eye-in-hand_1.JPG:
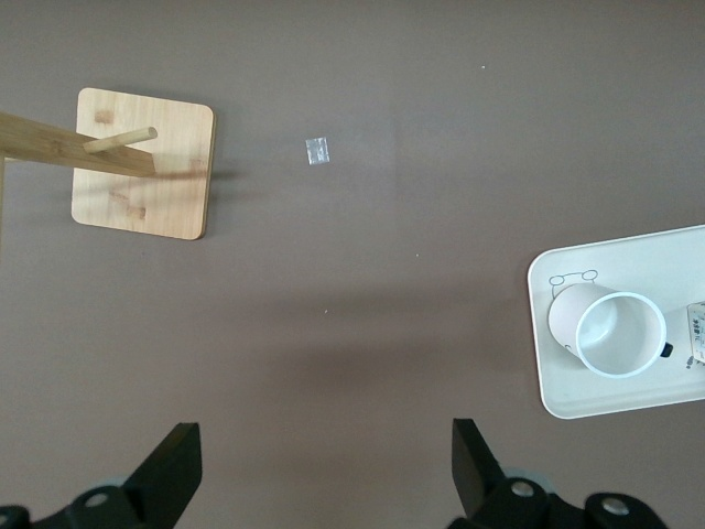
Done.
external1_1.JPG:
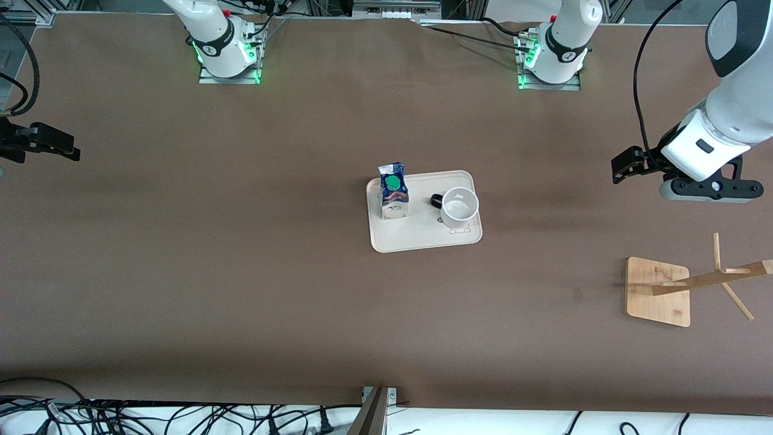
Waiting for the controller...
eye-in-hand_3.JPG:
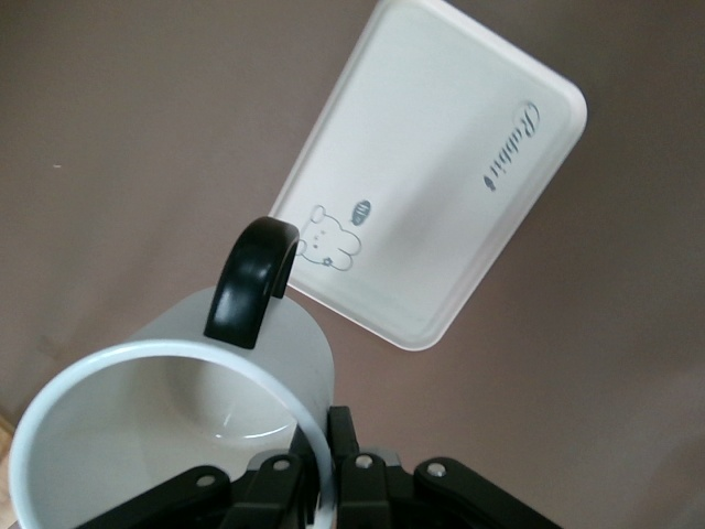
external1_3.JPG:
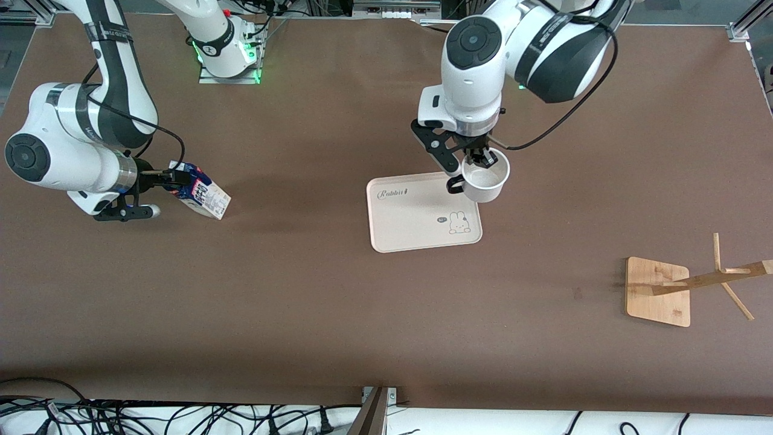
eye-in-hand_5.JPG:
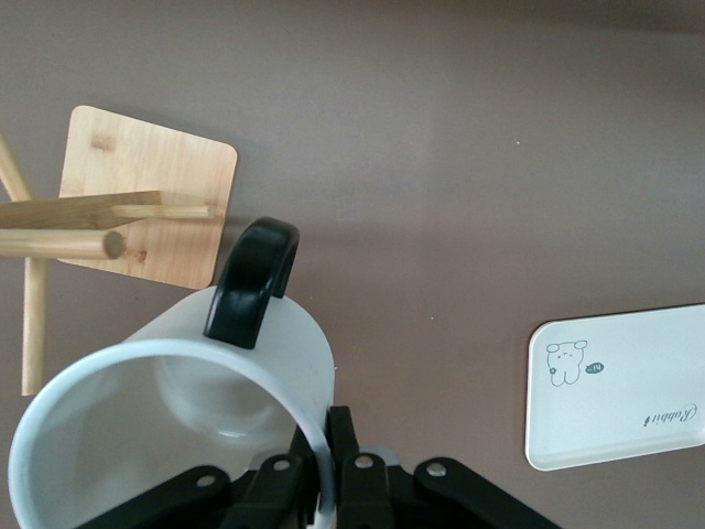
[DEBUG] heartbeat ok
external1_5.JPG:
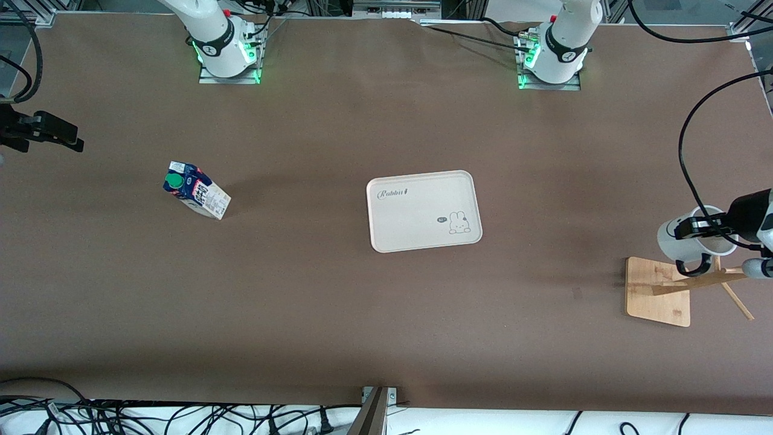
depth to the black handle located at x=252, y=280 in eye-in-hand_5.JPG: 0.120m
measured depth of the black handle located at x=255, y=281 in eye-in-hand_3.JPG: 0.121m
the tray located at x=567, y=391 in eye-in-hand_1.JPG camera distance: 0.544m
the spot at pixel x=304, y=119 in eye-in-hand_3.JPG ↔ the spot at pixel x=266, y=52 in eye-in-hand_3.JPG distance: 0.072m
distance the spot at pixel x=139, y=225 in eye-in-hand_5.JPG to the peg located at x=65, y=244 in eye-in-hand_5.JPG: 0.333m
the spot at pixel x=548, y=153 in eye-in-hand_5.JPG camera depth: 0.510m
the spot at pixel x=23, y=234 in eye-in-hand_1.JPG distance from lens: 0.532m
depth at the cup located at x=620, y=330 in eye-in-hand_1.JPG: 0.528m
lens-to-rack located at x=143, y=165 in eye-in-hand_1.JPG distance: 0.488m
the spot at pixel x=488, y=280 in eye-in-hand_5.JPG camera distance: 0.531m
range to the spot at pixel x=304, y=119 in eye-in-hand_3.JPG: 0.421m
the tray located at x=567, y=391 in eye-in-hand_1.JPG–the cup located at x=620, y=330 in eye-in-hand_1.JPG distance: 0.101m
